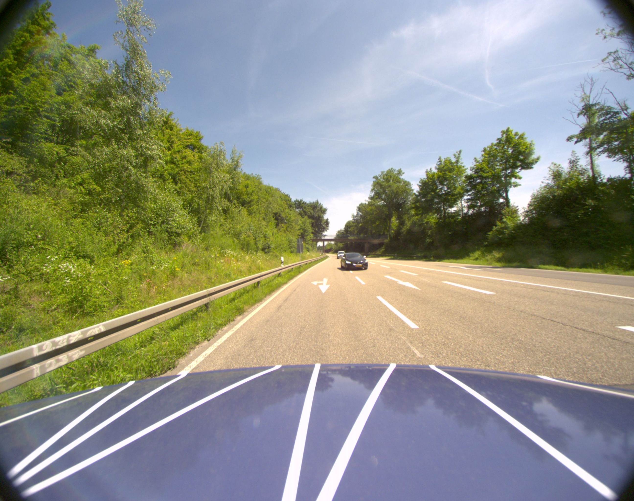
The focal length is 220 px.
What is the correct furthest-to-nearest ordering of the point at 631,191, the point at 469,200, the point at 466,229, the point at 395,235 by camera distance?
the point at 395,235
the point at 466,229
the point at 469,200
the point at 631,191

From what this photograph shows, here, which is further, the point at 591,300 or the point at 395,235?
the point at 395,235

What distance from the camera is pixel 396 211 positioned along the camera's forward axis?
5270 centimetres

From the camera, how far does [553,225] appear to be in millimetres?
18562

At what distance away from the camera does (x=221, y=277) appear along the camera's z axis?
39.8ft

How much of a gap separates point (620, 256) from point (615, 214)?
2.90m

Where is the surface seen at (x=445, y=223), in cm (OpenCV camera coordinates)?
(1914, -450, 3360)

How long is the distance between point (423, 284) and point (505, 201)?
27.8m

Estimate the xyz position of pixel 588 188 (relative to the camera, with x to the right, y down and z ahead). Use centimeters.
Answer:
(2066, -491, 1699)

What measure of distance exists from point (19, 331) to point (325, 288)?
8.41 meters

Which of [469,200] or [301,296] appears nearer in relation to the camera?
[301,296]

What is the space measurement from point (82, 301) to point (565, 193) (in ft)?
94.8

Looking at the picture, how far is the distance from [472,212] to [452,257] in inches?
255

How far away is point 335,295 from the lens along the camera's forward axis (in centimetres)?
844

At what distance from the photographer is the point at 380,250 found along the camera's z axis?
6677cm

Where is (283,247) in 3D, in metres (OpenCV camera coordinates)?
(-5.18, -0.85, 33.63)

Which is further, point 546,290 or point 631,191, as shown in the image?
point 631,191

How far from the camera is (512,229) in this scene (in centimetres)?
2324

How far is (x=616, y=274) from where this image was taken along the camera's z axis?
1166 centimetres

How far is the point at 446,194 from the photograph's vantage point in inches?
1314

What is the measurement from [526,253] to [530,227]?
308cm

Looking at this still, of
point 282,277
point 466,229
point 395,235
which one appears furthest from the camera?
point 395,235

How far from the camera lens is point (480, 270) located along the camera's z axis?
14.9 metres
